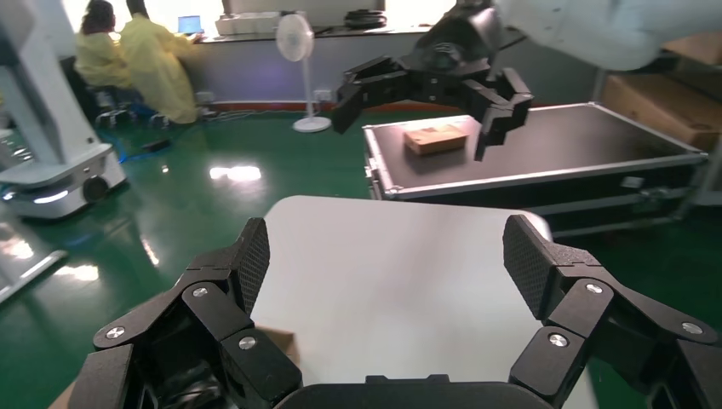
**distance the point at 348,191 and the black flight case at 545,157**
approximately 1.36 m

**Quick one: the black flight case at 545,157 or the point at 217,211, which is farther out from the camera?**
the point at 217,211

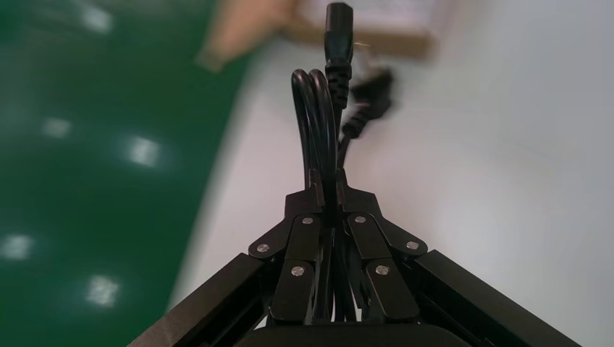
**distance the point at 75,270 and the point at 117,282**
approximately 0.10 m

